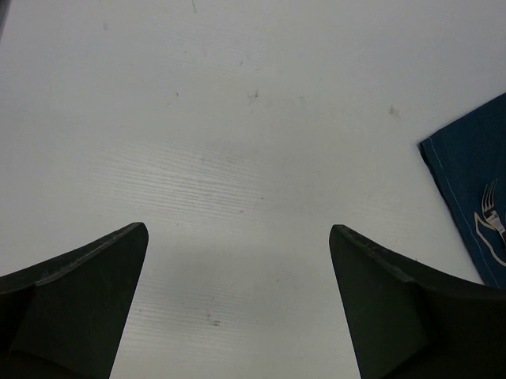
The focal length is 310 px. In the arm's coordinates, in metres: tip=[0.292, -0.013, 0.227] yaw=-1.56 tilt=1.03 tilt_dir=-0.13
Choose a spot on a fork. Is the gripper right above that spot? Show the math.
Fork: at (491, 216)
Going straight down, the gripper lands at: (205, 233)
Error right in the image ≈ 0.397 m
Error up in the image ≈ 0.024 m
Image right, in the arm's axes = (cos(yaw), sin(yaw)) = (cos(-1.56), sin(-1.56)) = (0.011, -1.000)
Image up, in the arm's axes = (-sin(yaw), cos(yaw)) = (1.000, 0.011)
Move = error right × image right + error up × image up = 0.397 × (0.011, -1.000) + 0.024 × (1.000, 0.011) = (0.028, -0.397) m
New position = tip + move = (0.292, -0.013) + (0.028, -0.397) = (0.320, -0.410) m
Length of the move = √(0.028² + (-0.397)²) = 0.398 m
Lined up (within 0.02 m)? 0.398 ≥ 0.02, so no
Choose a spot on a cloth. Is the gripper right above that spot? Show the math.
Cloth: at (464, 154)
Going straight down, the gripper lands at: (205, 233)
Error right in the image ≈ 0.356 m
Error up in the image ≈ 0.111 m
Image right, in the arm's axes = (cos(yaw), sin(yaw)) = (cos(-1.56), sin(-1.56)) = (0.011, -1.000)
Image up, in the arm's axes = (-sin(yaw), cos(yaw)) = (1.000, 0.011)
Move = error right × image right + error up × image up = 0.356 × (0.011, -1.000) + 0.111 × (1.000, 0.011) = (0.115, -0.355) m
New position = tip + move = (0.292, -0.013) + (0.115, -0.355) = (0.407, -0.368) m
Length of the move = √(0.115² + (-0.355)²) = 0.373 m
Lined up (within 0.02 m)? 0.373 ≥ 0.02, so no
